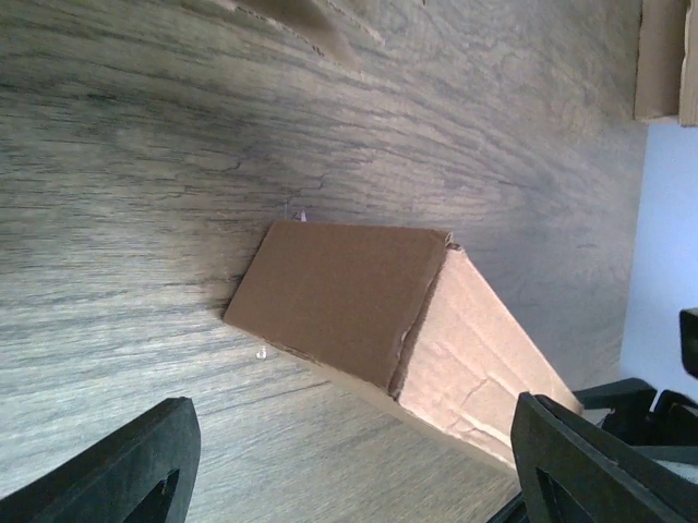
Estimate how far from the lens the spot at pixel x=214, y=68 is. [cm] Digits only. 16.5
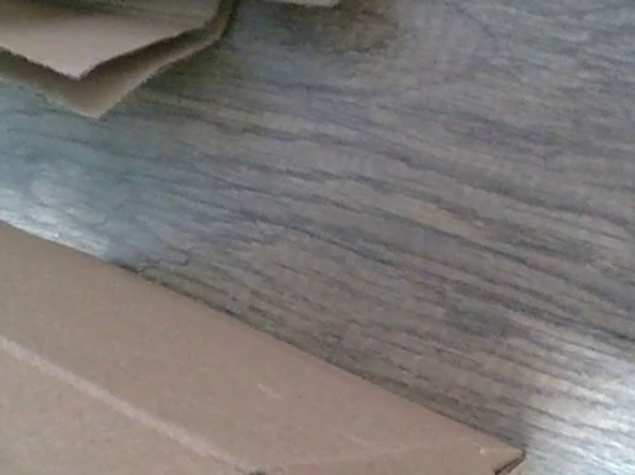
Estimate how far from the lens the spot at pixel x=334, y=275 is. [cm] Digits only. 23.5
